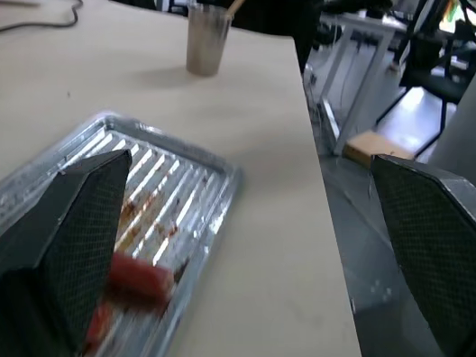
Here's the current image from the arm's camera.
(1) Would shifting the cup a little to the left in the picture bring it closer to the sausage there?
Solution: Yes.
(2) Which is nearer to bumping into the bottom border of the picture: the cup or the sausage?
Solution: The sausage.
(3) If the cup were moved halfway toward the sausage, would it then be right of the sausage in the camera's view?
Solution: Yes.
